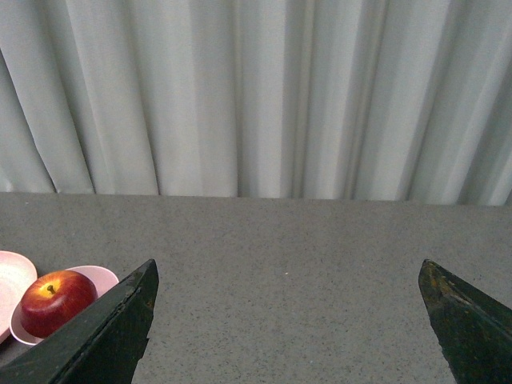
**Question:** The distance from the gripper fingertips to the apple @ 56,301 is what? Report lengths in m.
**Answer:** 0.352

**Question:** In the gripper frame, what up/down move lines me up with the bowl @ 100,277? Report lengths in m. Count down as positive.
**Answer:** 0.245

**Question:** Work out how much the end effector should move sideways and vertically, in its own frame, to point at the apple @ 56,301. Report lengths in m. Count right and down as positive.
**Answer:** [-0.230, 0.206]

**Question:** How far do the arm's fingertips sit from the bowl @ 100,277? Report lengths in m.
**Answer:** 0.412

